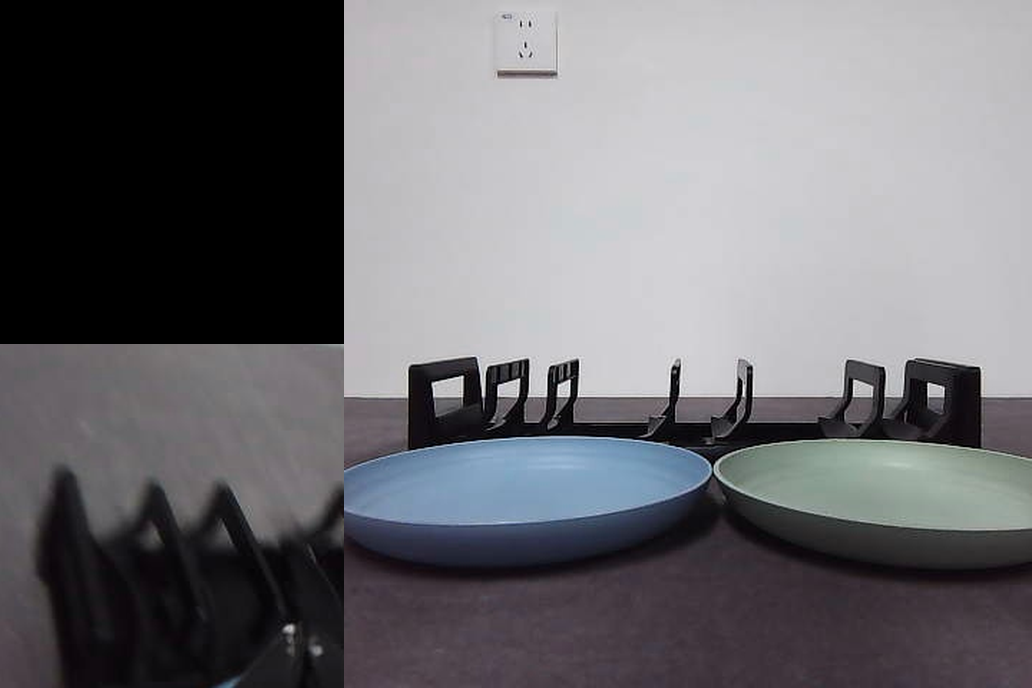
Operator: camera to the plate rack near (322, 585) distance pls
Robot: 18.7 in
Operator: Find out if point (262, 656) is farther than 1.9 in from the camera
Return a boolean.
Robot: true
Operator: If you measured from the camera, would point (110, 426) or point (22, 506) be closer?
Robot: point (22, 506)
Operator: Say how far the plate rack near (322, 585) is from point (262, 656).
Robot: 14.6 in
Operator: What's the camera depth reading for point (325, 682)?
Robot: 4.1 in
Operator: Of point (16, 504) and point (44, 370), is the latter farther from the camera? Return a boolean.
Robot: true
